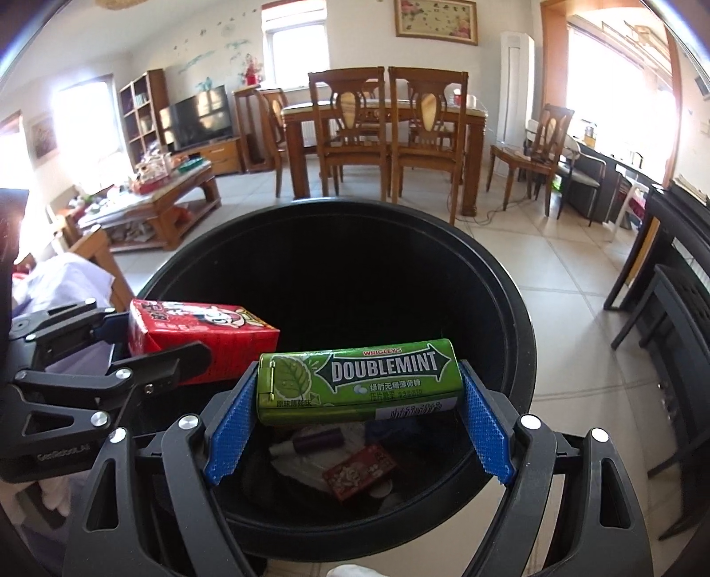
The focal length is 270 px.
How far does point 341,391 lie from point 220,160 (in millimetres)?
3625

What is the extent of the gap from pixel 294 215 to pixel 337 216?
0.142 feet

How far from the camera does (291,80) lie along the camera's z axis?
2.58m

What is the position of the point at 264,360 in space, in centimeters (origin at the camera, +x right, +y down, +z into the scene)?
(-3.7, 2.5, 10.3)

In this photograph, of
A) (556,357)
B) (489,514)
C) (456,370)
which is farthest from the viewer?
(556,357)

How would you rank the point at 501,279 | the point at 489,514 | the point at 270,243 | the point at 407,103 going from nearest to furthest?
the point at 501,279 < the point at 270,243 < the point at 489,514 < the point at 407,103

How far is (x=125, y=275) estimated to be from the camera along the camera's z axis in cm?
150.1

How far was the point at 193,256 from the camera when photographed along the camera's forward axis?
21.6 cm

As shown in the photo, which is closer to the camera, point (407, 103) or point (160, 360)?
point (160, 360)

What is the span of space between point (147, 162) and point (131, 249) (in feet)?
2.68

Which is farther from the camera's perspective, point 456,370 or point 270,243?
point 270,243

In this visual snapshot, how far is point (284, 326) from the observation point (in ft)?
0.97

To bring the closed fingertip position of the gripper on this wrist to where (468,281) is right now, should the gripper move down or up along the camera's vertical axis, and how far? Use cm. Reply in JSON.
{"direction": "up", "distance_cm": 4.9}

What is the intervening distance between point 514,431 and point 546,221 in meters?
2.47

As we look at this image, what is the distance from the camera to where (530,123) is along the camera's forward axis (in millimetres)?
2081

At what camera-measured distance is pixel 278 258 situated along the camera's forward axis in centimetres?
27.2

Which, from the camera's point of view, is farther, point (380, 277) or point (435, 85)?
point (435, 85)

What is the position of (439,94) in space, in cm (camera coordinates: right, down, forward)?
(44.5, -108.5, 113.0)

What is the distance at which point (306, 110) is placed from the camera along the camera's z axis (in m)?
1.47

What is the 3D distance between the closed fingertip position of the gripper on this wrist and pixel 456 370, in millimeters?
48

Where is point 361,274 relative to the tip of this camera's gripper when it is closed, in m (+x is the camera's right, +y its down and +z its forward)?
(0.004, -0.060, 0.153)

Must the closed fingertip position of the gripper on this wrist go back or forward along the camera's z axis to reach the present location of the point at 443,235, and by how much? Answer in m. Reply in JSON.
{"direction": "forward", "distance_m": 0.092}

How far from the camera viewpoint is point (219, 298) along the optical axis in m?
0.24

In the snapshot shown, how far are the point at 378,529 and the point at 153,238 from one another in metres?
2.37

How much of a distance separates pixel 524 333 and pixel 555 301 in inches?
55.58

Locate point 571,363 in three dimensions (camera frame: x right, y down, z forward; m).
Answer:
(0.936, 0.288, 0.908)

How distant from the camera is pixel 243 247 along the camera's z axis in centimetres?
25.0
